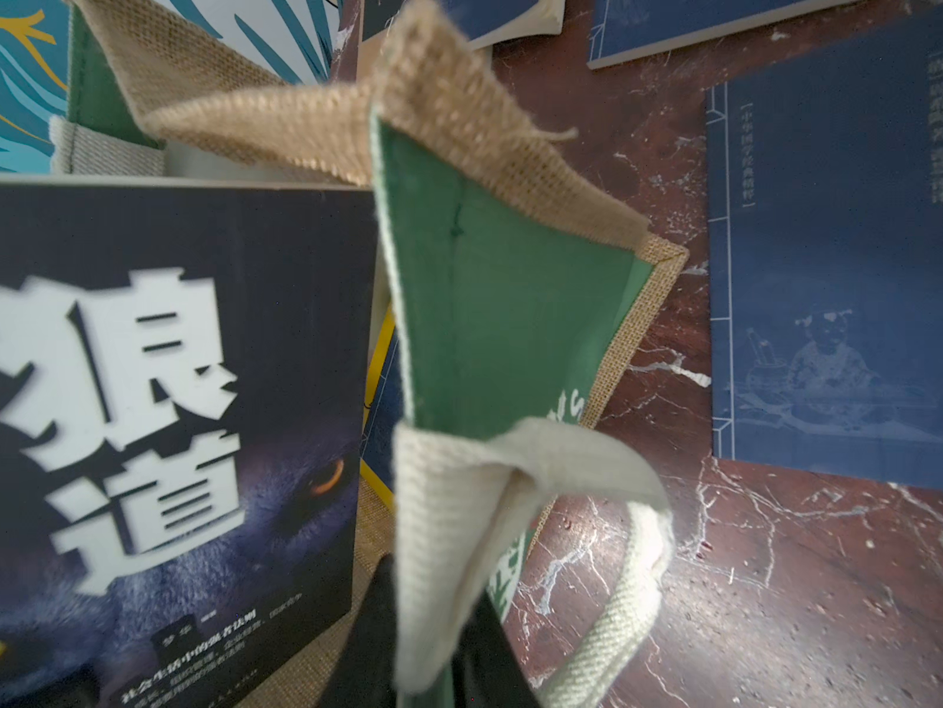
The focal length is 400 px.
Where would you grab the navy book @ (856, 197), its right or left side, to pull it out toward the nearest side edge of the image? right
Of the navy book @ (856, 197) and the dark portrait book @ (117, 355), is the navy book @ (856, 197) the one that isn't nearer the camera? yes
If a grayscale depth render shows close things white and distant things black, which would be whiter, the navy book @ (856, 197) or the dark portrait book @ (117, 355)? the dark portrait book
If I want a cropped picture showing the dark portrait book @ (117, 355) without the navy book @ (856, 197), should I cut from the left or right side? right
